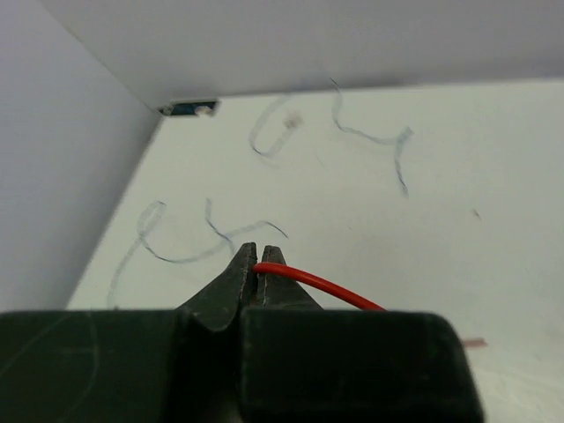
Say whether pixel (413, 144) is located less than 0.2 m from the camera that shot this.
A: No
B: Yes
A
How far is pixel (531, 239) to pixel (106, 254)?
A: 0.805 m
B: 0.531 m
B
Taking pixel (481, 346) as the closer one, how much farther is pixel (270, 191)?
A: 0.060 m
B: 0.162 m
C: 0.099 m
B
How far is pixel (298, 371) from where the picture was taken? In metres, please.
0.031 m
